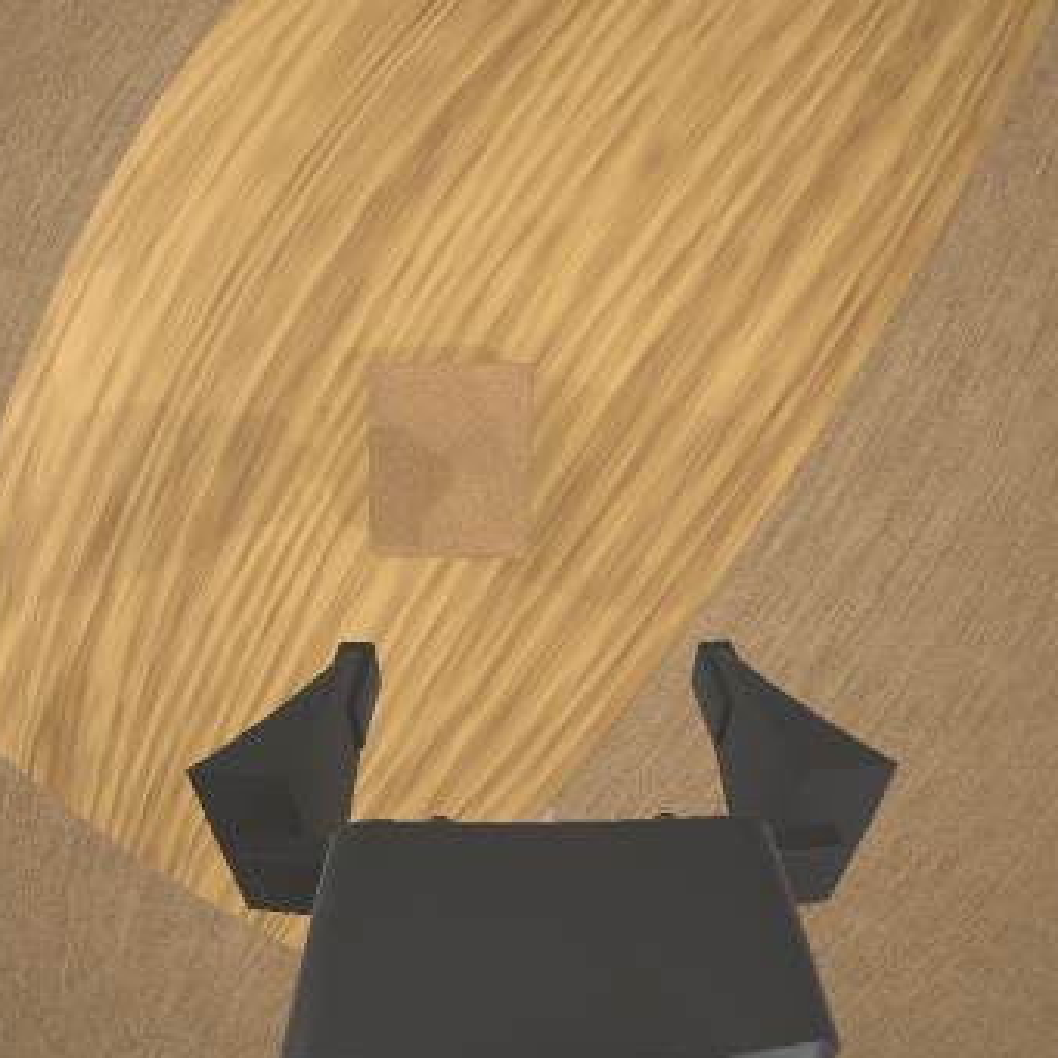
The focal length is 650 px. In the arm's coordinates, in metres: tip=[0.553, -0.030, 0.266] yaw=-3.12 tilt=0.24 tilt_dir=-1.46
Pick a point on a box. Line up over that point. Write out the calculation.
Box: at (451, 460)
Where the gripper would land: (530, 518)
Gap right in the image ≈ -0.041 m
Gap up in the image ≈ 0.039 m
Image right, in the arm's axes = (cos(yaw), sin(yaw)) = (cos(-3.12), sin(-3.12)) = (-1.000, -0.022)
Image up, in the arm's axes = (-sin(yaw), cos(yaw)) = (0.022, -1.000)
Move = gap right × image right + gap up × image up = -0.041 × (-1.000, -0.022) + 0.039 × (0.022, -1.000) = (0.042, -0.038) m
Goal = tip + move = (0.553, -0.030) + (0.042, -0.038) = (0.595, -0.068) m
Distance to move = √(0.042² + (-0.038)²) = 0.057 m
Lined up before moving (within 0.02 m)? 0.057 ≥ 0.02, so no
